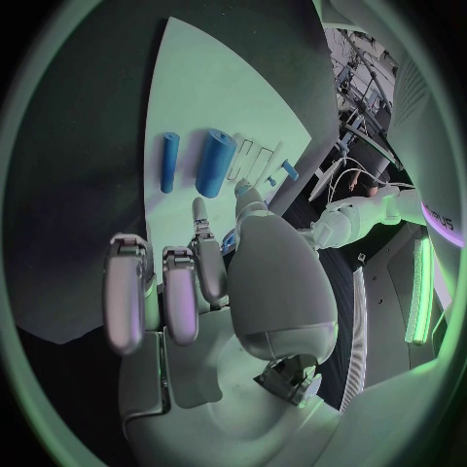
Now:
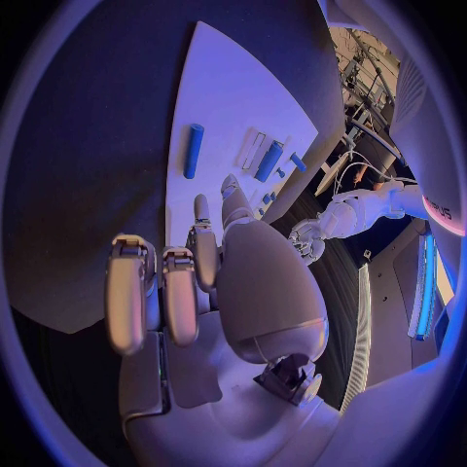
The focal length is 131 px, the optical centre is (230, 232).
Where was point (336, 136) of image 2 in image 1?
[330, 141]
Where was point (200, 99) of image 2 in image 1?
[175, 104]
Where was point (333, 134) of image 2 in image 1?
[327, 139]
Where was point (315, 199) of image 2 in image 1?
[309, 205]
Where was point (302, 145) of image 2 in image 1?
[294, 152]
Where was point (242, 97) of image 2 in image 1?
[225, 100]
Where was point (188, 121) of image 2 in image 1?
[161, 129]
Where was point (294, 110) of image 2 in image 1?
[285, 114]
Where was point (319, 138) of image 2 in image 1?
[313, 144]
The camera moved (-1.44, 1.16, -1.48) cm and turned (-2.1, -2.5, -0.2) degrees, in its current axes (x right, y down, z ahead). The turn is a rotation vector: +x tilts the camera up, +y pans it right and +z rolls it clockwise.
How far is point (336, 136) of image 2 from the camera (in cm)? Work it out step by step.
Match in image 1: (330, 141)
Lens distortion: too large to triangulate
Estimated depth ≈ 41.3 cm
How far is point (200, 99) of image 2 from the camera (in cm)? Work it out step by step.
Match in image 1: (175, 104)
Lens distortion: too large to triangulate
Estimated depth ≈ 9.9 cm
